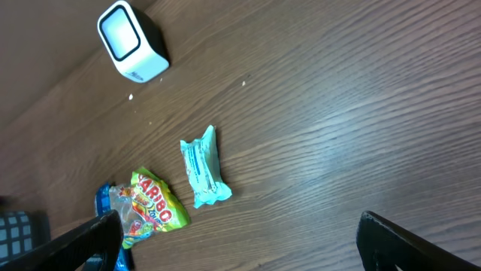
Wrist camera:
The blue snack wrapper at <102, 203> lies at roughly 498 millimeters from the camera.
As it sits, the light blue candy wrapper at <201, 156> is 47 millimeters tall.
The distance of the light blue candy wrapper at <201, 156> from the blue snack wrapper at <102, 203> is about 274 millimeters.
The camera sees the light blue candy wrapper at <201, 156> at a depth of 379 millimeters.
